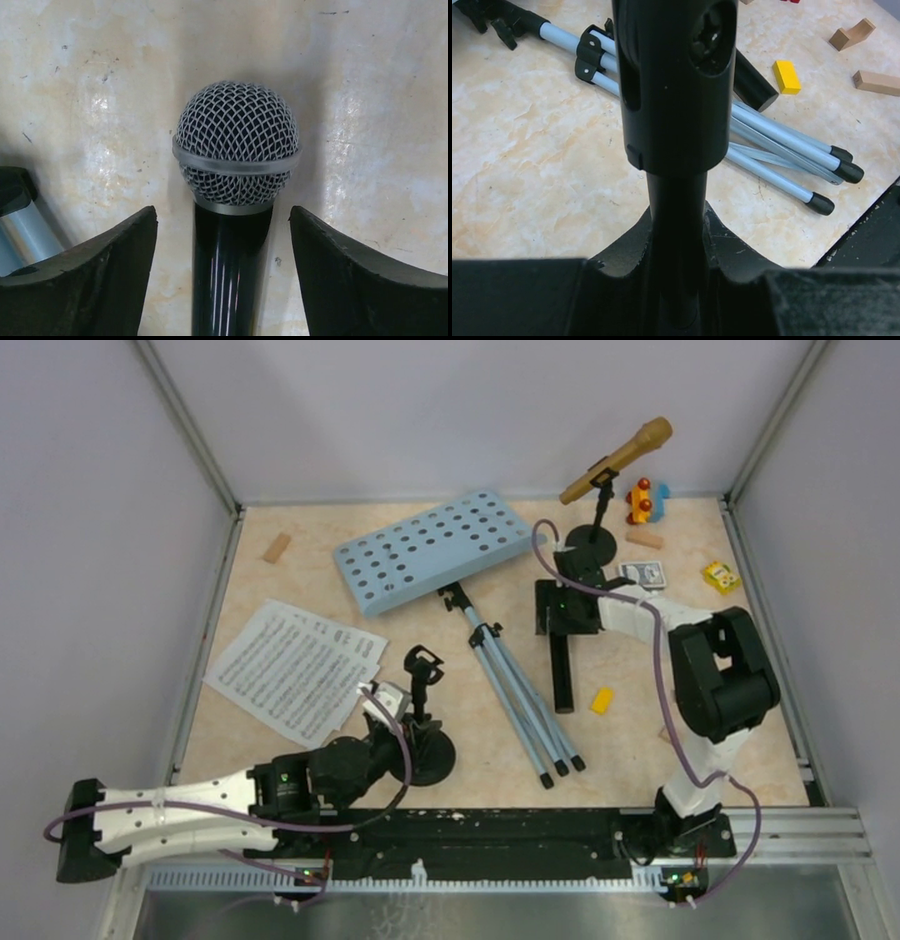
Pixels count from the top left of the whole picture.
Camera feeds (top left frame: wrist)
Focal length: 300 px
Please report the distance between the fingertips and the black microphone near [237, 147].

2.0 in

